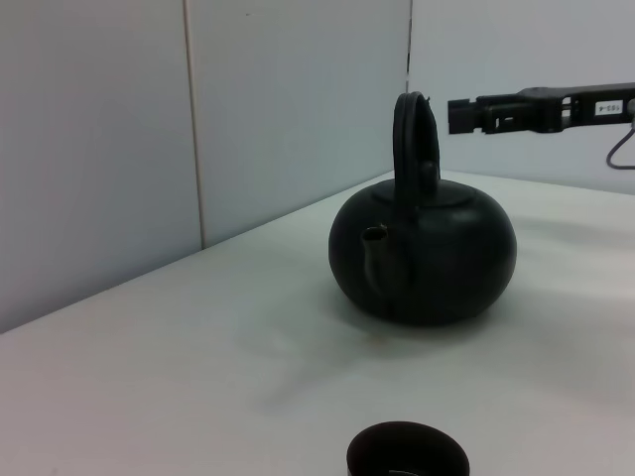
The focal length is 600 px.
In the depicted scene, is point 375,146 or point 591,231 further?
point 375,146

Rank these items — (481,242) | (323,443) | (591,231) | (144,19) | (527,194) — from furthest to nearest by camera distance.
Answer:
(527,194)
(591,231)
(144,19)
(481,242)
(323,443)

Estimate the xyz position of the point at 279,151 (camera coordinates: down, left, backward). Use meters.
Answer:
(-0.095, 0.034, -0.641)

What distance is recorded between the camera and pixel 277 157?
0.640m

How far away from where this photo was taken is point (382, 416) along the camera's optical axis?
0.330m

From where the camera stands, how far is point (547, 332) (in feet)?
1.355

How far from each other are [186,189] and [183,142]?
0.043m

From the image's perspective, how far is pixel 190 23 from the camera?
51.2cm

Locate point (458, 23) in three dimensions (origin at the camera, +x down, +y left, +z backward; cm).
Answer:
(-27.8, -18.9, -77.7)

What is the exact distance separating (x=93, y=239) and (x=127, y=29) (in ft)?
0.540

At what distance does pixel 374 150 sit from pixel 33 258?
1.569ft

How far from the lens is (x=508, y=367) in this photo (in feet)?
1.226

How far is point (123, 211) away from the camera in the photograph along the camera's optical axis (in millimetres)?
498

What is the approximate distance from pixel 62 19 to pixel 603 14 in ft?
1.883

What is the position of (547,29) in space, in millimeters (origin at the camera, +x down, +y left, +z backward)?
(-250, -279, -721)

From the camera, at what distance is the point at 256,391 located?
0.355m

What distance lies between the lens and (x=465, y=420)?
32.6 cm

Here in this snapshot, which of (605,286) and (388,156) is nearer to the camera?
(605,286)

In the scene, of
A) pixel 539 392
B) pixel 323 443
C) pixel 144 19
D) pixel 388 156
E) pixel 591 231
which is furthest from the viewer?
pixel 388 156

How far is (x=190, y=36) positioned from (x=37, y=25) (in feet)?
0.446

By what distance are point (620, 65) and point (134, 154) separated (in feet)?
1.795

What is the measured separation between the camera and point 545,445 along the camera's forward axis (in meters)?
0.306

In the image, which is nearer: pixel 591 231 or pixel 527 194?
pixel 591 231
